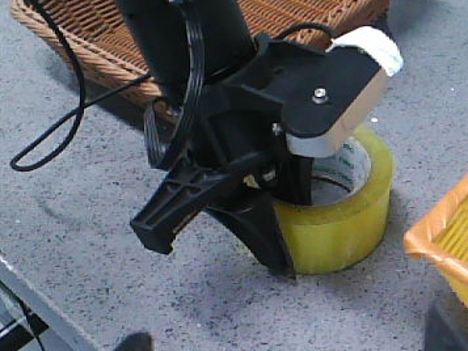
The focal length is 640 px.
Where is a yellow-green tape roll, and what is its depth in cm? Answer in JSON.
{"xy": [331, 236], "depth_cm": 39.0}
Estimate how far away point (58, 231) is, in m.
0.451
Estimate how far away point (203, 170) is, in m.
0.345
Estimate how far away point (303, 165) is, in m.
0.387
